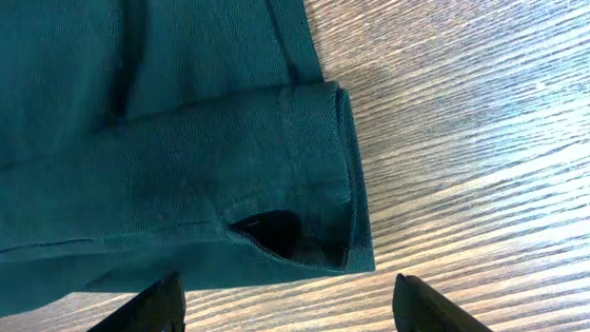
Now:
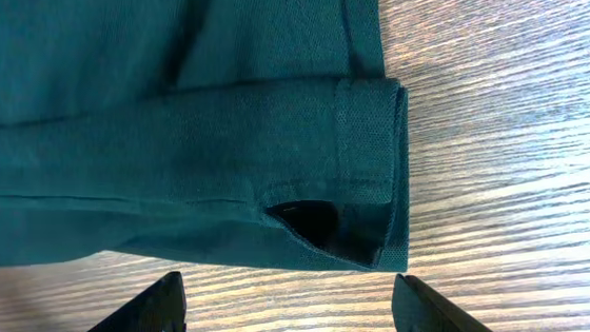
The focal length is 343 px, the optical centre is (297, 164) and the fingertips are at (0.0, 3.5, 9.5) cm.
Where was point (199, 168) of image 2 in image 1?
[159, 194]
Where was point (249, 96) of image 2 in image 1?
[196, 116]
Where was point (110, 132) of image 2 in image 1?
[64, 171]
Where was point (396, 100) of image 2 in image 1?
[336, 99]
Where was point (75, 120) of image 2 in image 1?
[27, 165]
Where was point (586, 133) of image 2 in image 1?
[543, 124]
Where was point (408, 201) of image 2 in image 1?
[366, 202]
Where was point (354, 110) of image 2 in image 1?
[298, 114]
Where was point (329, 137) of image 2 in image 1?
[279, 145]
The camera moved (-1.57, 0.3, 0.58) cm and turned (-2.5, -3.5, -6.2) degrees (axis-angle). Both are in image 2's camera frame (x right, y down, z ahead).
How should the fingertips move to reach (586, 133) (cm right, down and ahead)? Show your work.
Same point in image 1: (543, 124)
Lens distortion: small
Without the rotation = (543, 124) rotated by (2.5, 3.5, 6.2) degrees = (581, 136)
Disparity in x = 581 - 586 = -5 px, too small to triangulate
Estimated depth ≈ 11.4 cm
Right of the camera ≈ 9.8 cm
Down from the camera ≈ -1.0 cm
From the fingertips = (right, down, depth) - fingertips = (9.8, -1.0, 11.4) - (0.0, 3.5, 9.5) = (9.8, -4.5, 1.9) cm
Would the fingertips close on that exact spot? no
